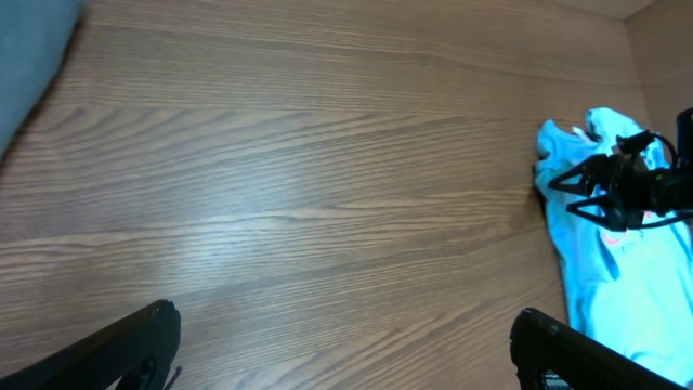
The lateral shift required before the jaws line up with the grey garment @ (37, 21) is 0.245m to the left.
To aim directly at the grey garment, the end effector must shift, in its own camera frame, up.
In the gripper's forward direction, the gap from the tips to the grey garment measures 0.237m.
